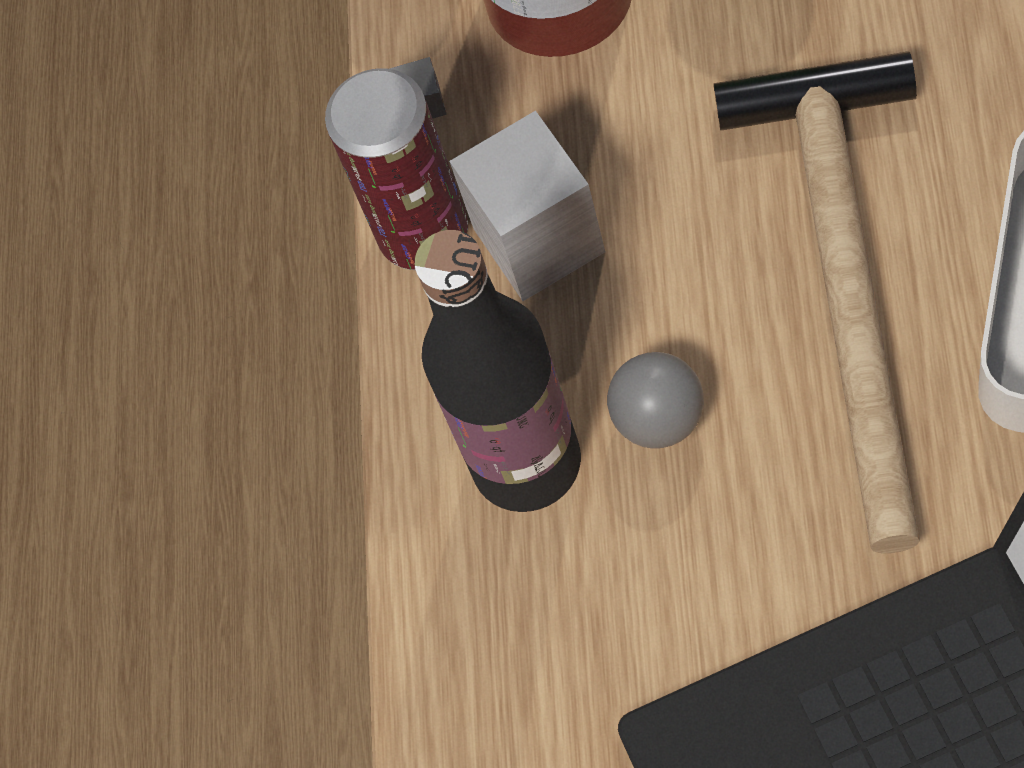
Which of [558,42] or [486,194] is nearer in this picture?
[486,194]

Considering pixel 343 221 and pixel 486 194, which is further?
pixel 343 221

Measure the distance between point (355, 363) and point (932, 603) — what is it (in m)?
1.090

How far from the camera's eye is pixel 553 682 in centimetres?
114.5

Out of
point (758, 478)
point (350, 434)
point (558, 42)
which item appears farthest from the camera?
point (350, 434)

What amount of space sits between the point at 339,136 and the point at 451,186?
9.1 cm

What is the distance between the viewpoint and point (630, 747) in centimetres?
111.2

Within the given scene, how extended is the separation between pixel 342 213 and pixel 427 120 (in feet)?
3.502

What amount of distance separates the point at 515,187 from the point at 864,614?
287mm

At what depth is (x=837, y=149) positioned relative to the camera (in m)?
1.222

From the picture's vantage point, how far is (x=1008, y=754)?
1.081 m

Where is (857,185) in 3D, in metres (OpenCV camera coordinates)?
(0.191, -0.110, 1.238)

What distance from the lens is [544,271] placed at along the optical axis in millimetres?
1226

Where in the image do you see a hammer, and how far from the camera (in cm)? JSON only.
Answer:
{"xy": [844, 258], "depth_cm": 119.2}

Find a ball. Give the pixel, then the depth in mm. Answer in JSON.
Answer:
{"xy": [655, 400], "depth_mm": 1149}

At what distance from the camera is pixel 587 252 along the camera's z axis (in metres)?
1.234

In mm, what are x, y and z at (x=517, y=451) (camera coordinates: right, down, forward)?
(3, 34, 1115)

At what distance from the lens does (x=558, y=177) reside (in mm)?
1181

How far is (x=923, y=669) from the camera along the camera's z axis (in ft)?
3.625
